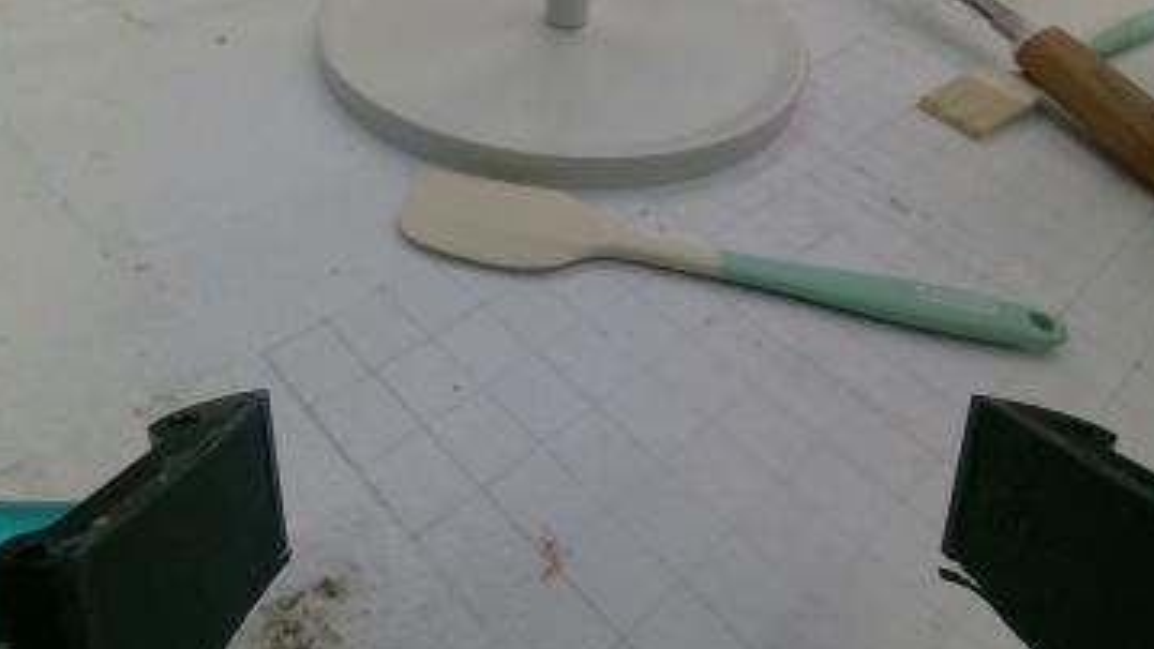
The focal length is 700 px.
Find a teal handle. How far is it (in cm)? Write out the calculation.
Location: (911, 303)
Endpoints: (720, 265), (1067, 334)
Apparent size = √((1067 − 720)² + (334 − 265)²) = 354 px
Real size ≈ 10.4 cm
Distance = focal length × real size / apparent size = 700 × 10.4 / 354 = 20.6 cm
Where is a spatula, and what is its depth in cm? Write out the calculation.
Location: (493, 223)
Endpoints: (404, 207), (1059, 323)
Apparent size = √((1059 − 404)² + (323 − 207)²) = 665 px
Real size ≈ 20.6 cm
Distance = focal length × real size / apparent size = 700 × 20.6 / 665 = 21.7 cm
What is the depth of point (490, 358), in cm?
19.4
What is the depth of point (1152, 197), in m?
0.265
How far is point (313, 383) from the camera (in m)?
0.185
